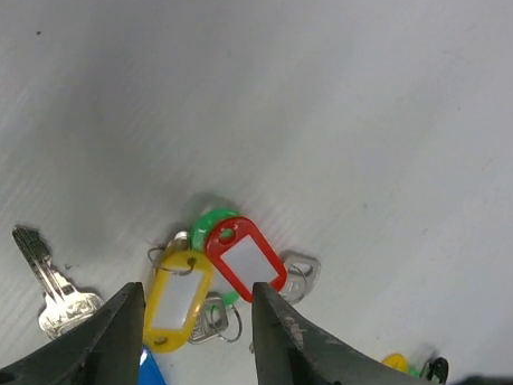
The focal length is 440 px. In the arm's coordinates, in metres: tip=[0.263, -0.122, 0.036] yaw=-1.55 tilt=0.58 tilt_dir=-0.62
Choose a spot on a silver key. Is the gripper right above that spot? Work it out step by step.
Silver key: pixel (69, 307)
Spot straight below the gripper: (178, 269)
Gap right in the picture ≈ -0.040 m
Gap up in the picture ≈ -0.011 m
Picture right, in the arm's axes = (cos(yaw), sin(yaw)) = (cos(-1.55), sin(-1.55)) = (0.021, -1.000)
Picture up, in the arm's axes = (-sin(yaw), cos(yaw)) = (1.000, 0.021)
Move = gap right × picture right + gap up × picture up = -0.040 × (0.021, -1.000) + (-0.011) × (1.000, 0.021) = (-0.012, 0.040) m
New position = tip + move = (0.263, -0.122) + (-0.012, 0.040) = (0.251, -0.082) m
Distance to move = √((-0.012)² + 0.040²) = 0.042 m
Lined up (within 0.02 m)? 0.042 ≥ 0.02, so no
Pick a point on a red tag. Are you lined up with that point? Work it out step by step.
Red tag: pixel (238, 251)
Spot straight below the gripper: (178, 269)
Gap right in the picture ≈ 0.024 m
Gap up in the picture ≈ 0.004 m
Picture right, in the arm's axes = (cos(yaw), sin(yaw)) = (cos(-1.55), sin(-1.55)) = (0.021, -1.000)
Picture up, in the arm's axes = (-sin(yaw), cos(yaw)) = (1.000, 0.021)
Move = gap right × picture right + gap up × picture up = 0.024 × (0.021, -1.000) + 0.004 × (1.000, 0.021) = (0.005, -0.024) m
New position = tip + move = (0.263, -0.122) + (0.005, -0.024) = (0.268, -0.146) m
Distance to move = √(0.005² + (-0.024)²) = 0.025 m
Lined up (within 0.02 m)? 0.025 ≥ 0.02, so no
